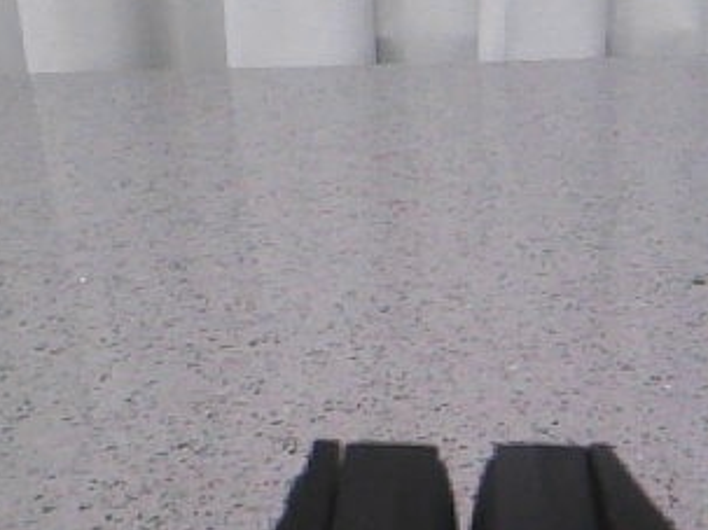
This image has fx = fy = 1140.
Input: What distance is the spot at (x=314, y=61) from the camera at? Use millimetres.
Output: 716 millimetres
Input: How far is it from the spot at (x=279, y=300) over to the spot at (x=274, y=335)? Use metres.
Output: 0.027 metres
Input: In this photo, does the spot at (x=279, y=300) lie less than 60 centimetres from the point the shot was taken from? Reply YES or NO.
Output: YES
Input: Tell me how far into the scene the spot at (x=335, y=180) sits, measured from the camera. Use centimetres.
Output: 50.4 centimetres
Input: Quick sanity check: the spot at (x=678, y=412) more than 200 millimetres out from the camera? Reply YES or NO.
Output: YES
